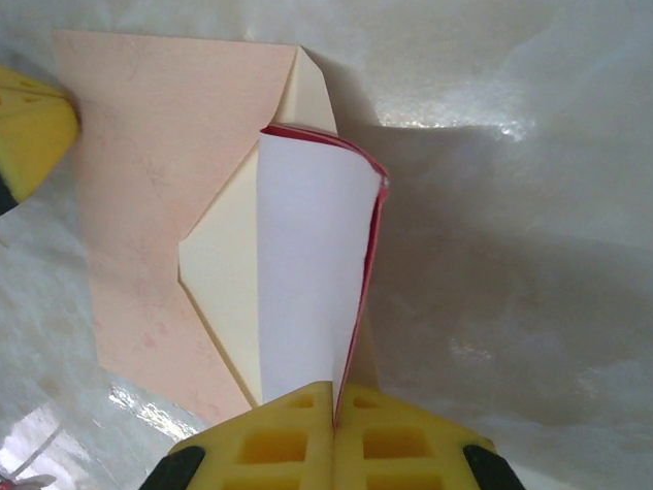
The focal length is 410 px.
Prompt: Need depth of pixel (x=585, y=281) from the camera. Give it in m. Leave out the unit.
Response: 0.10

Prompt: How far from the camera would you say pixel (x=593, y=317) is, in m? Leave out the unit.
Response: 0.10

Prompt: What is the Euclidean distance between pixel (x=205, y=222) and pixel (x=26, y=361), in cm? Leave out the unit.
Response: 22

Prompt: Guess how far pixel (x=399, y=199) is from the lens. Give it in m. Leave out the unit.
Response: 0.11

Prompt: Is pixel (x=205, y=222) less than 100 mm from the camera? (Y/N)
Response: N.

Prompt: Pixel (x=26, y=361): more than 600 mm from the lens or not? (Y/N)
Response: N.

